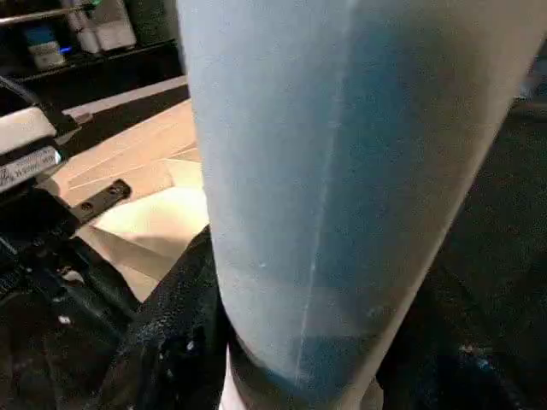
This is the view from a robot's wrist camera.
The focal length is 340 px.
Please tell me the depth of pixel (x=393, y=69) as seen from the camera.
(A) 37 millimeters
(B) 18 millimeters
A
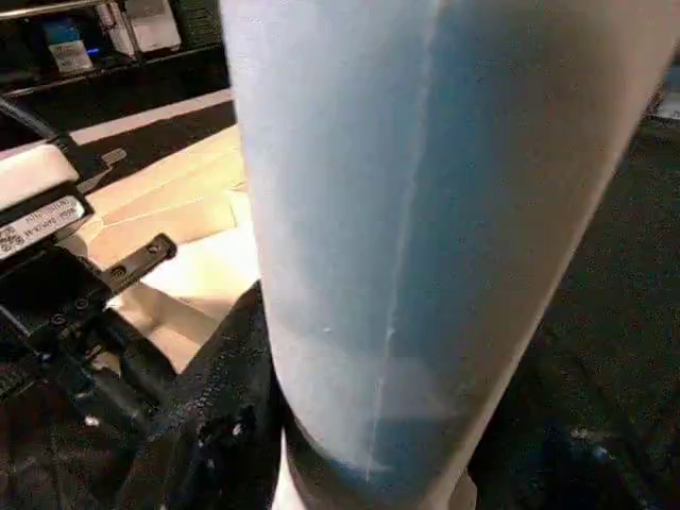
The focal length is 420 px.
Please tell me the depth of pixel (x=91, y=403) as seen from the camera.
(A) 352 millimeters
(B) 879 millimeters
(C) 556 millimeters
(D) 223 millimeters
D
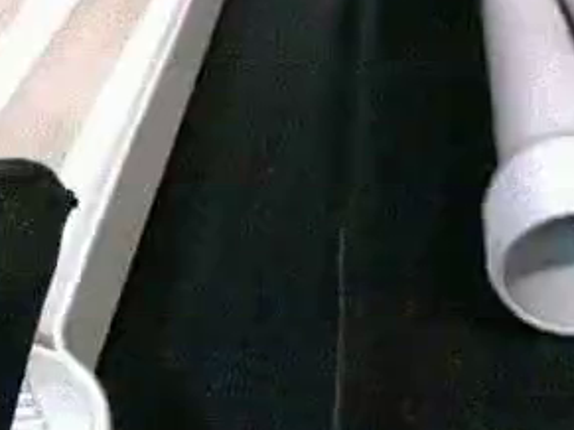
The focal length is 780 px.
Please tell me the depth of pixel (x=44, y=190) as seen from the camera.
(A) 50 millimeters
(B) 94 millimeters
B
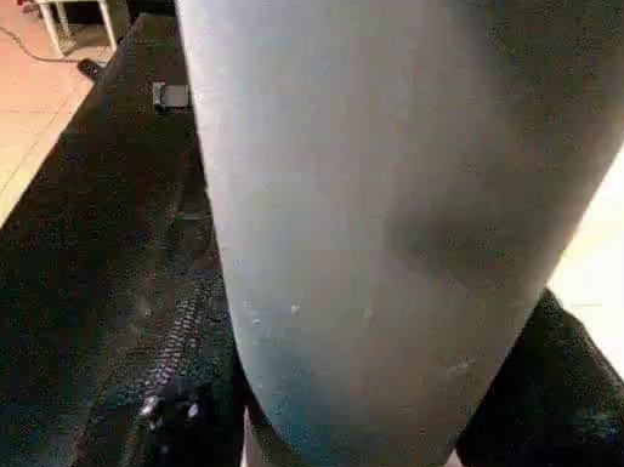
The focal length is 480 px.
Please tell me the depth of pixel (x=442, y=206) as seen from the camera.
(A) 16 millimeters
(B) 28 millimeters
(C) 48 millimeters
C
